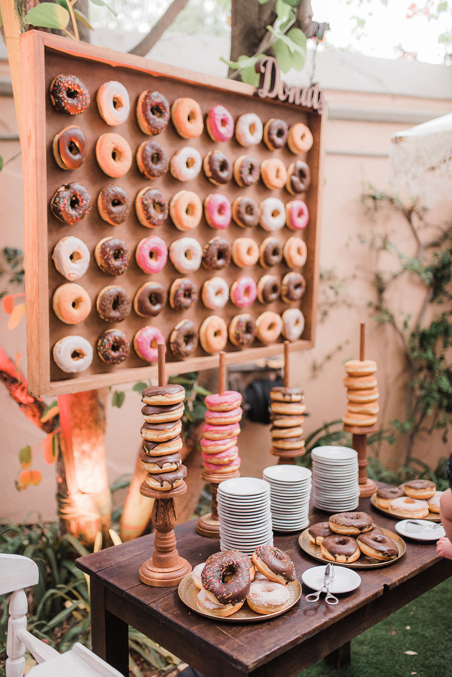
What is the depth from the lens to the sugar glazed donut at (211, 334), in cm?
217.8
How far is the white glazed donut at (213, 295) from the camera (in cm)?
217.0
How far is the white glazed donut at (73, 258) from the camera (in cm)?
171.5
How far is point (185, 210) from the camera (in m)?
2.014
